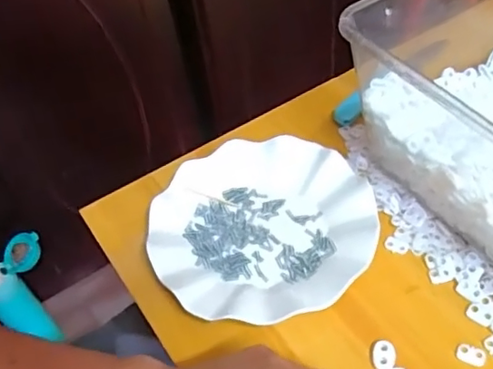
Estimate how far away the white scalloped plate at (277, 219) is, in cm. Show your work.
Edge pixels: (146, 233), (380, 233)
True size: about 19.5 cm
Apparent size = 380 - 146 = 234 px
Focal length: about 560 px
Distance = focal length * true size / apparent size = 560 * 19.5 / 234 = 46.7 cm
